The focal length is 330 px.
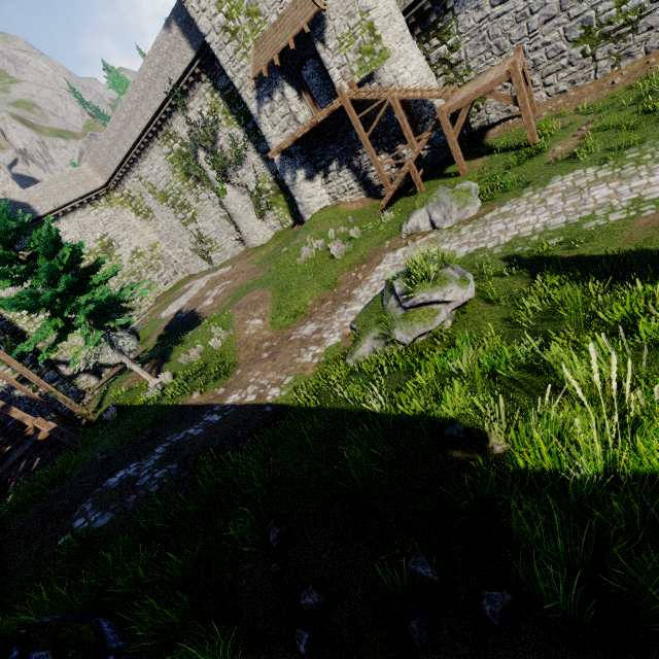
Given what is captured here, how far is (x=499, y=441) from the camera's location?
4344mm

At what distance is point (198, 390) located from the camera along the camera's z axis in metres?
12.6

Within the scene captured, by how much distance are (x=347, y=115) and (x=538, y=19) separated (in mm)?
9942

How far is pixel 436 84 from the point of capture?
18.1 m

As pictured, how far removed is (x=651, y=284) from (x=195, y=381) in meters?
14.2

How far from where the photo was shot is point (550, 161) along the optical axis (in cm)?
1257

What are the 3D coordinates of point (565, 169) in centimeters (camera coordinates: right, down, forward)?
(812, -550, 1132)

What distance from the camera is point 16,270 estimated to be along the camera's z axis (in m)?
13.4

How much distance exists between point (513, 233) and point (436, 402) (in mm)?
7535

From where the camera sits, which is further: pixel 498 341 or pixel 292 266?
pixel 292 266

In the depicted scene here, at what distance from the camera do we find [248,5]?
18312mm

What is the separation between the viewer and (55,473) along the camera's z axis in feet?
31.9

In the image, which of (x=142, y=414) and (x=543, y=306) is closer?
(x=543, y=306)

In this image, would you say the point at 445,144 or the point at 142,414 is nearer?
the point at 142,414

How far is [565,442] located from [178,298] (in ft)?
116

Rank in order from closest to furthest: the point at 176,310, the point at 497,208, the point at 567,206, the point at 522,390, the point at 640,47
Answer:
1. the point at 522,390
2. the point at 567,206
3. the point at 497,208
4. the point at 640,47
5. the point at 176,310

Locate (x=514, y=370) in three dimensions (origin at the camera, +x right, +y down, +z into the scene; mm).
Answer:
(3311, 729, 5902)

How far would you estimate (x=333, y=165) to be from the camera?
74.7 ft

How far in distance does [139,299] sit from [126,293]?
82.0 ft

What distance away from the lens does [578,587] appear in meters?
2.88

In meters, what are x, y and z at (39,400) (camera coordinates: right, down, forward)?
(-17.28, 4.20, 19.64)

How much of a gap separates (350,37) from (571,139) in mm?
12449

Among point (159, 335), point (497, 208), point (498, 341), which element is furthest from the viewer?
point (159, 335)
